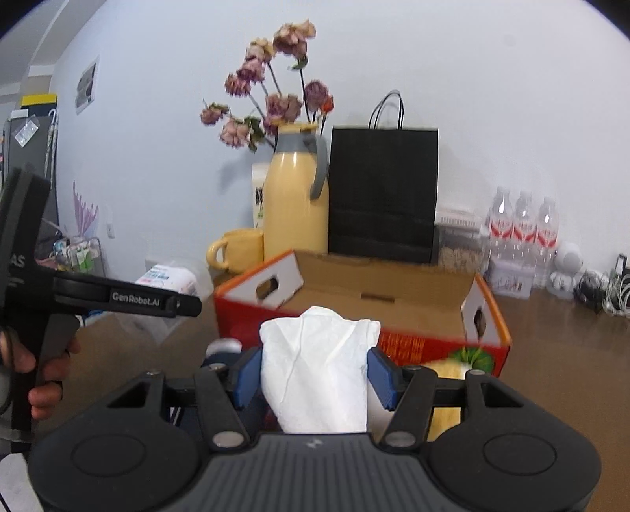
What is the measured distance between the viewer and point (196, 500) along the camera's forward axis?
0.037 m

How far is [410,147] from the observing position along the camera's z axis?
55.4 centimetres

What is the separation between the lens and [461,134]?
0.584m

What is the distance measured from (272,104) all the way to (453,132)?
1.421 ft

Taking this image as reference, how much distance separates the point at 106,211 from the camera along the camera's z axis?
1326 millimetres

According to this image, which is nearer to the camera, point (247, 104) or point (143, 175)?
point (247, 104)

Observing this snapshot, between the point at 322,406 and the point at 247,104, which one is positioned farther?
the point at 247,104

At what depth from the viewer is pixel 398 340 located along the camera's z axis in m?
0.264

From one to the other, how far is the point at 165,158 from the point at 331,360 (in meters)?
1.207

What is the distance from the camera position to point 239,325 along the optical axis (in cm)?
32.9

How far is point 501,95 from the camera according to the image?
497 mm

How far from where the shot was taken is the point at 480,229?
51.7cm

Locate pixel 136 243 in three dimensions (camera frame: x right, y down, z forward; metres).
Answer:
(-0.892, -0.202, 1.256)

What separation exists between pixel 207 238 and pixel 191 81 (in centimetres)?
63.5

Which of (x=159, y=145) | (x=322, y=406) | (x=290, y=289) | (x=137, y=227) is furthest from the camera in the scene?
(x=137, y=227)

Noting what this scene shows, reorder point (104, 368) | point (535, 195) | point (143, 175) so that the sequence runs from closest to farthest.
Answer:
point (104, 368) < point (535, 195) < point (143, 175)

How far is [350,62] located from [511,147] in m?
0.476

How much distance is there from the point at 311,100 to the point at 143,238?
3.514 ft

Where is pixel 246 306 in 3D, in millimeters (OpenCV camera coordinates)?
(-76, 24, 314)

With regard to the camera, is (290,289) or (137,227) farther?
(137,227)

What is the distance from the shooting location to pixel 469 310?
40.3cm

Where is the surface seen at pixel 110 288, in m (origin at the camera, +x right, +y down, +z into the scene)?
(-0.132, 0.003, 0.155)

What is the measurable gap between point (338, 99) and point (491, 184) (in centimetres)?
45.6
